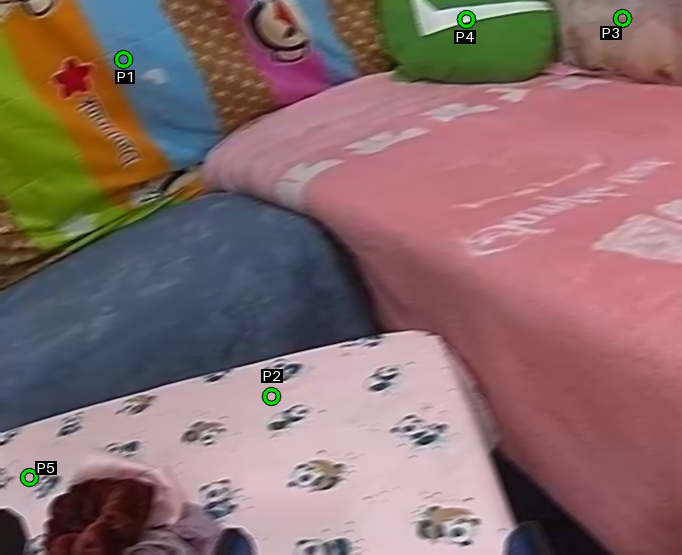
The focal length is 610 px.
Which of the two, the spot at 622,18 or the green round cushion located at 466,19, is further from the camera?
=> the green round cushion located at 466,19
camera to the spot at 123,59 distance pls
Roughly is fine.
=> 94 cm
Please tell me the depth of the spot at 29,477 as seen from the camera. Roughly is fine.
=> 47 cm
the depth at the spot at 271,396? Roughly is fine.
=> 48 cm
